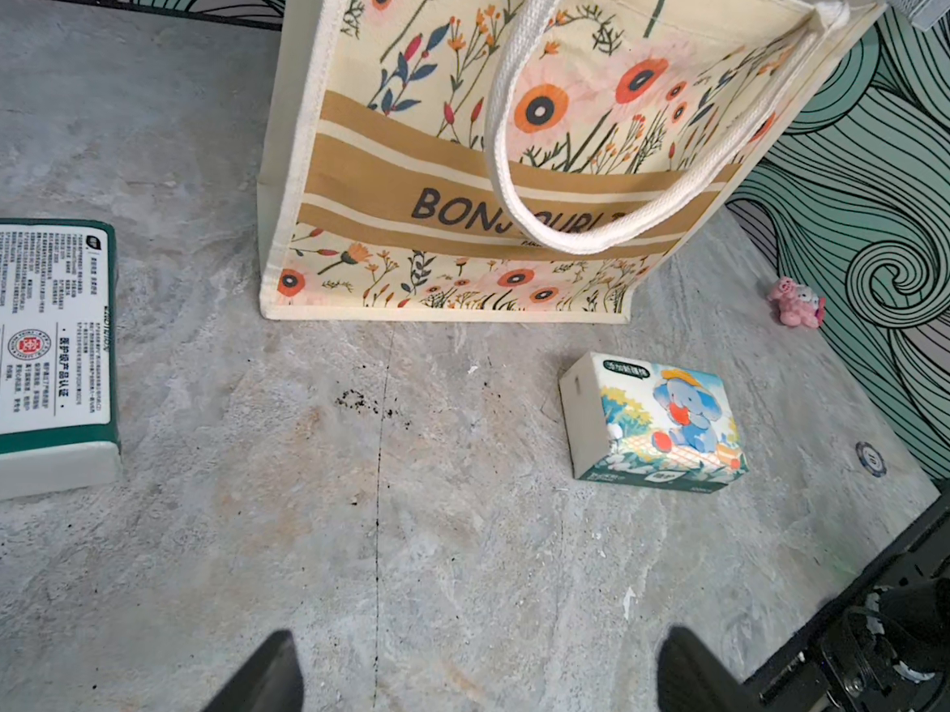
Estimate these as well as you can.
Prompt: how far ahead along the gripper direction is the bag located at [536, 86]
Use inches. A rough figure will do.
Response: around 10 inches

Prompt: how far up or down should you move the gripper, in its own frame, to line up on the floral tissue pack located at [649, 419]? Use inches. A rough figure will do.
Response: down: 6 inches

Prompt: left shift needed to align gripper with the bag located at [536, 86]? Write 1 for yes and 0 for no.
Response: 0

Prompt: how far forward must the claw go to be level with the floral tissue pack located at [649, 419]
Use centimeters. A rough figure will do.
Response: around 29 centimeters

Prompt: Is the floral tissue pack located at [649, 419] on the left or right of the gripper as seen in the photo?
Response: right

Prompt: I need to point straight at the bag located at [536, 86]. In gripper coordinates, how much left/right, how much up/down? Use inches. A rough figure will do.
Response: right: 1 inch; up: 3 inches

